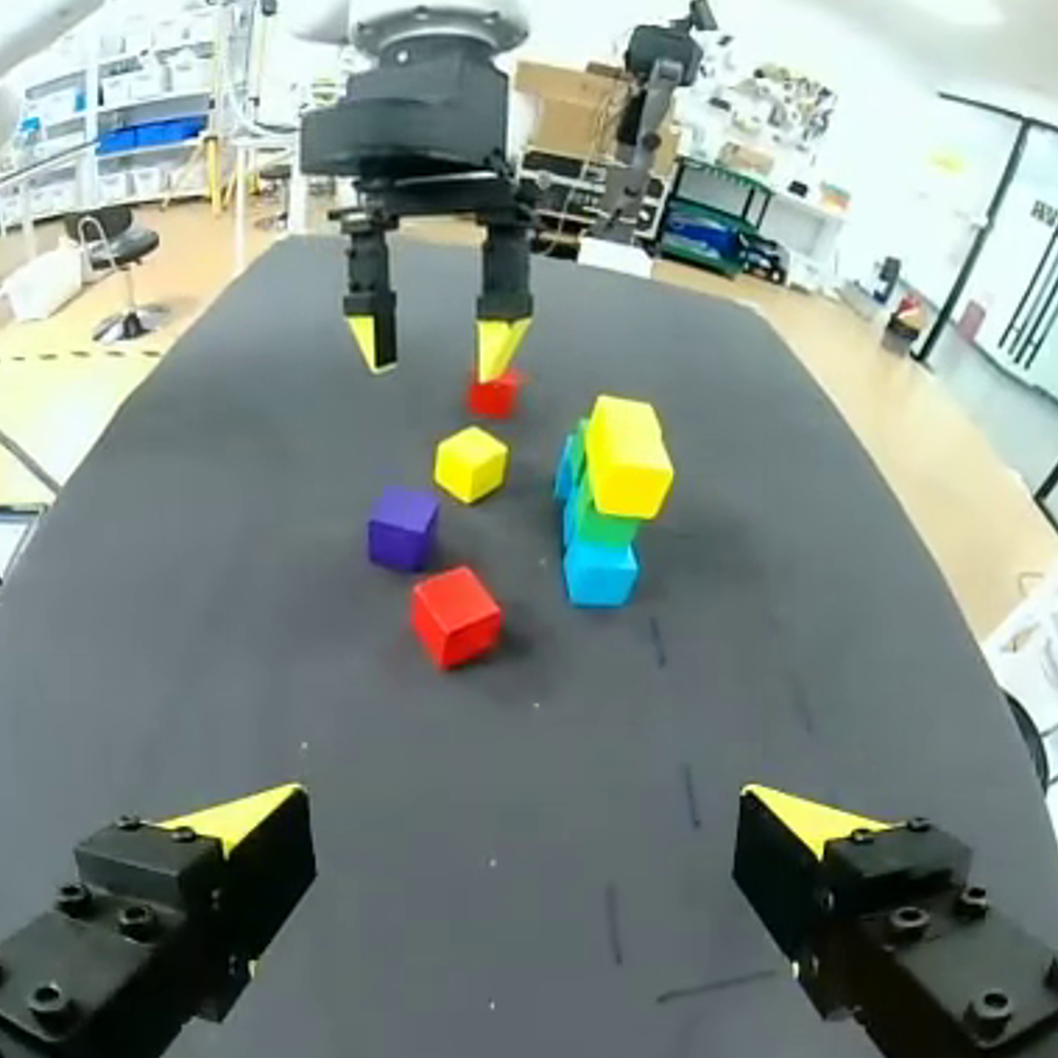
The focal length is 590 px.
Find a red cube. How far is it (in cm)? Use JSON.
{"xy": [456, 615], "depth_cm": 26.0}
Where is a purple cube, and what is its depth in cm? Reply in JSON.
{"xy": [400, 531], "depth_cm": 28.9}
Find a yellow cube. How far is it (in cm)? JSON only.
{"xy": [467, 462], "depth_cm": 33.5}
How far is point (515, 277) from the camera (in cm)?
26.8
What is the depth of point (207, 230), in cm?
281.1
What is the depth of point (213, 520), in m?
0.303
